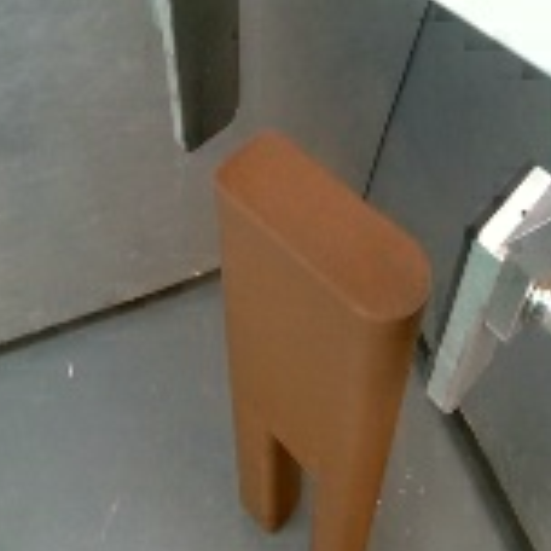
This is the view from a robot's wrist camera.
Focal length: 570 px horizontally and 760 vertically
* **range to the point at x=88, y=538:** 10.2 inches
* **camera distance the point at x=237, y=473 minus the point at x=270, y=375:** 3.7 inches
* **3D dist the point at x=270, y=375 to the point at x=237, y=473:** 4.2 inches
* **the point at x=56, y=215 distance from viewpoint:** 12.2 inches
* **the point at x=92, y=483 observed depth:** 10.7 inches
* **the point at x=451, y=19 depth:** 13.6 inches
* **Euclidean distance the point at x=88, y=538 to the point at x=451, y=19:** 11.6 inches
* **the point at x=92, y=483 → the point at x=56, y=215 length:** 4.4 inches
